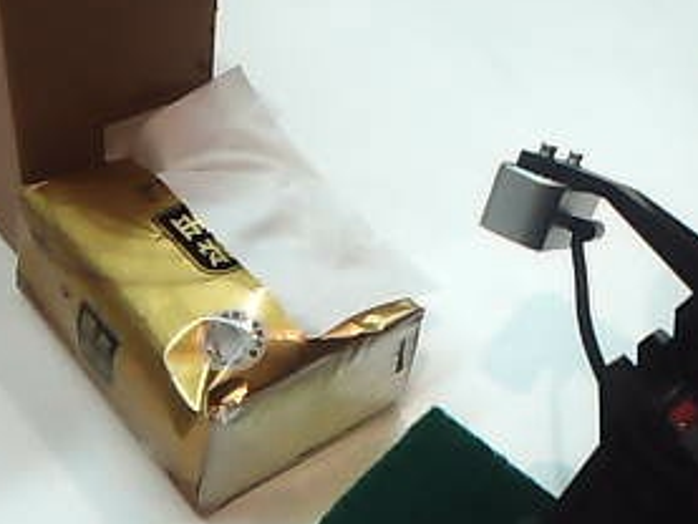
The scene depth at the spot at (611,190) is 0.363 m.
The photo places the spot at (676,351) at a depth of 0.332 m.
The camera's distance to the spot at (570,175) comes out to 0.369 m.
